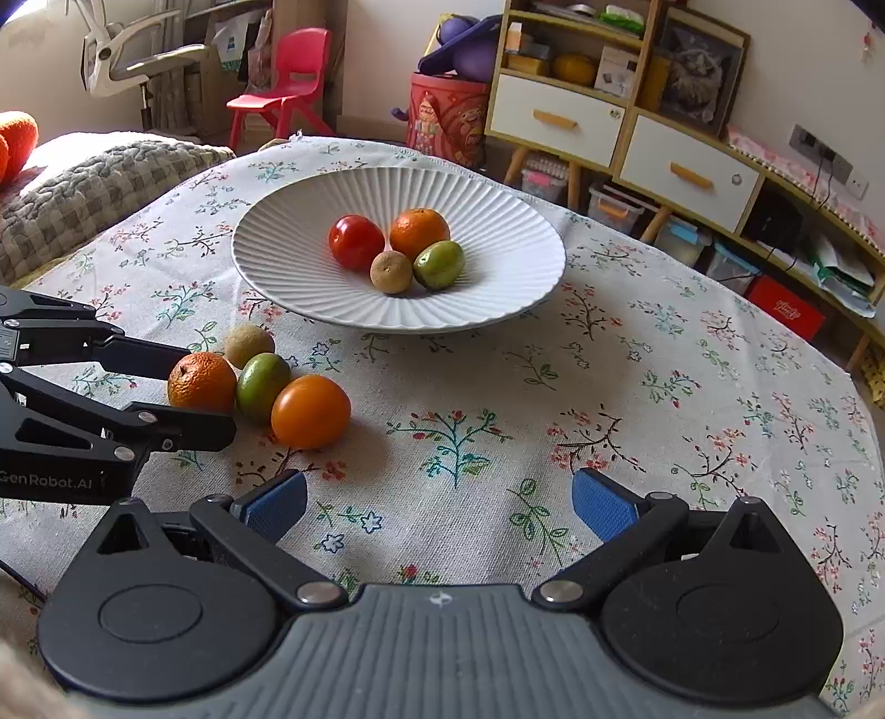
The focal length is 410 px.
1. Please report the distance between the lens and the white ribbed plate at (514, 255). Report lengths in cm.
26.0 centimeters.
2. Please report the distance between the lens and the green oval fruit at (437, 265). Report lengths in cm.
24.0 centimeters.
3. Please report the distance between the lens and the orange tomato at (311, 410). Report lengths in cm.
16.5 centimeters.
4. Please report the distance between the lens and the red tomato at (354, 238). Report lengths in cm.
24.6 centimeters.
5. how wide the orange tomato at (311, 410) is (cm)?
3.3 centimeters.
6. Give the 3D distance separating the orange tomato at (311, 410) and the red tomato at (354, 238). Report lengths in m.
0.129 meters.
